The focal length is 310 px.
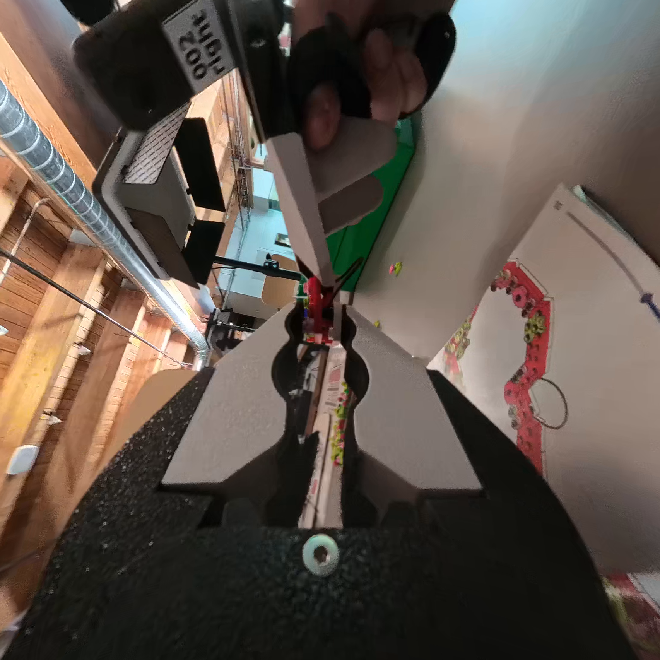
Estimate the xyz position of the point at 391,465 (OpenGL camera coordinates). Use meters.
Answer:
(0.013, -0.029, -0.067)

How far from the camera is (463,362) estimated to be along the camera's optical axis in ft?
0.604

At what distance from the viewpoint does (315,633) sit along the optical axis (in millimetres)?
41

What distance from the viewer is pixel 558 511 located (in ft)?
0.198

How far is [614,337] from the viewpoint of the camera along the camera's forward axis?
103 millimetres

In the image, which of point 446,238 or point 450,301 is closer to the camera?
point 450,301

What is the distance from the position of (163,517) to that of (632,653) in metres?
0.075

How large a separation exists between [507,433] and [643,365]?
0.056 m

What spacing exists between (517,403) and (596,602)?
0.312 feet

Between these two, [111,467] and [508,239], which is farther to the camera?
[508,239]

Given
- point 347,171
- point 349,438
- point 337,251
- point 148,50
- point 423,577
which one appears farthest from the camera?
point 337,251

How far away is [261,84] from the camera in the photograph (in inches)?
4.98

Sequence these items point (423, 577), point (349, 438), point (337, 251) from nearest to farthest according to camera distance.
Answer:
point (423, 577) → point (349, 438) → point (337, 251)

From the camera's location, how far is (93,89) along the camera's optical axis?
16.2 centimetres

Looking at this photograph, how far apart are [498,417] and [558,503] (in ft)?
0.288

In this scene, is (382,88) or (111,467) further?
(382,88)

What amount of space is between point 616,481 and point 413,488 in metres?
0.072

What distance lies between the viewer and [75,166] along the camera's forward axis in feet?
8.358

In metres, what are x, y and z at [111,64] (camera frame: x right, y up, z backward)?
(-0.111, 0.135, -0.158)

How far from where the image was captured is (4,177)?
2.170 m

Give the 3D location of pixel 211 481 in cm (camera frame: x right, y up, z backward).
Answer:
(-2.4, -3.1, -6.2)

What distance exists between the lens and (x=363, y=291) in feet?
1.676
